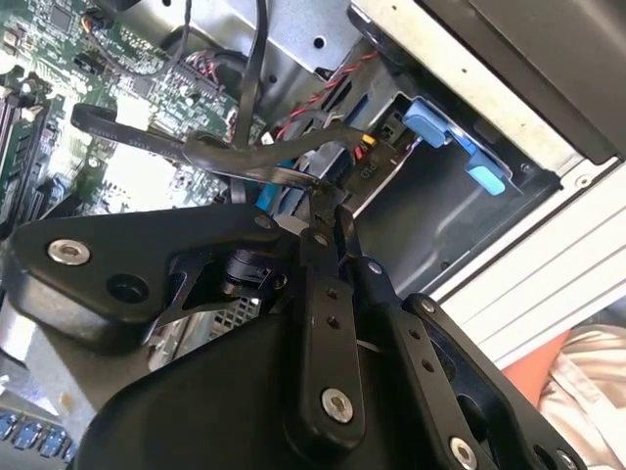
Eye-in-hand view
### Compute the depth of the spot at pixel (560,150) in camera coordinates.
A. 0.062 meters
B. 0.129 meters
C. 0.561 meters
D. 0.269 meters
B

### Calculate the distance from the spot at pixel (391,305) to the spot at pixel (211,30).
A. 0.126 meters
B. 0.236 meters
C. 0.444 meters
B

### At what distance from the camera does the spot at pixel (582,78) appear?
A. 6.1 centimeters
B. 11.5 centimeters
B

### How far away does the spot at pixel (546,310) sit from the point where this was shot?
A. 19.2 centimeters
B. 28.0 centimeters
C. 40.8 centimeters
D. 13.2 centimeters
C

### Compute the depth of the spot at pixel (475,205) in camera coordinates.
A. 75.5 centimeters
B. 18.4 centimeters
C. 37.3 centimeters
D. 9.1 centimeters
B

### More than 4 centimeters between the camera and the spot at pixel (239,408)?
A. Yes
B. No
A

